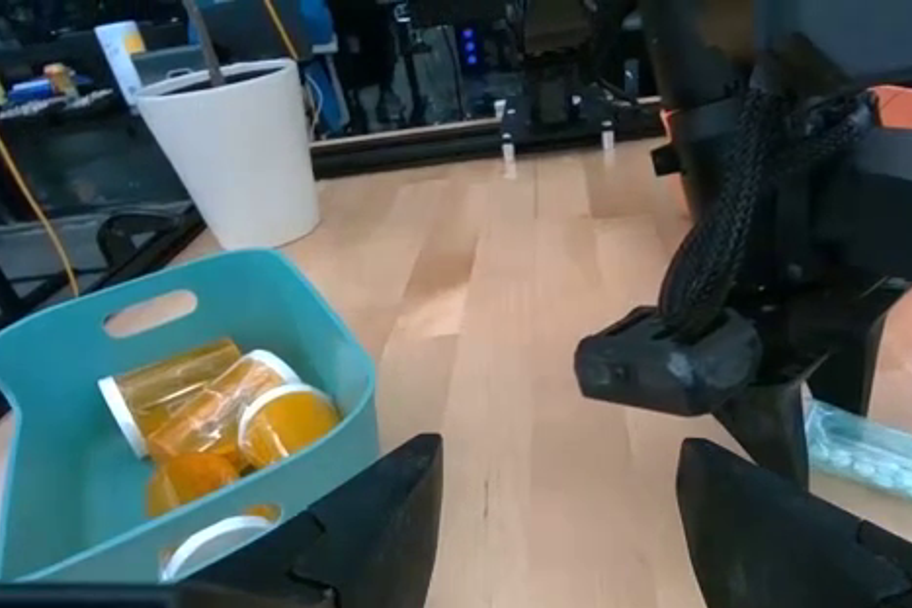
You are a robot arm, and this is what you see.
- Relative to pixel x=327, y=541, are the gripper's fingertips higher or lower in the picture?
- The gripper's fingertips are higher in the picture.
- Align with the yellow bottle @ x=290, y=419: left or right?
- Left for the yellow bottle @ x=290, y=419.
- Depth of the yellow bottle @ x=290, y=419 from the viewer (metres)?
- Its depth is about 0.292 metres.
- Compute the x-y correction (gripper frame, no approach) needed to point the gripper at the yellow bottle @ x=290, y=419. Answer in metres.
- Move the gripper 0.110 metres left and 0.070 metres down.
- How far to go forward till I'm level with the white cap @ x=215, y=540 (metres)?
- The white cap @ x=215, y=540 is 0.076 metres ahead.
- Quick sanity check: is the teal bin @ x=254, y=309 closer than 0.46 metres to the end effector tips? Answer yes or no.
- Yes.
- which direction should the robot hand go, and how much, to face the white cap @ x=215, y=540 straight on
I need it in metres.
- 0.105 metres left and 0.070 metres down, roughly.
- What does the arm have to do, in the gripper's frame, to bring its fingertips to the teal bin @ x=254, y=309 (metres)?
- The fingertips will meet the teal bin @ x=254, y=309 after a gripper-frame move of 0.159 metres left, 0.044 metres down and 0.263 metres forward.
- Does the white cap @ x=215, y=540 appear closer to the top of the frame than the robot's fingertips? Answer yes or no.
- No.
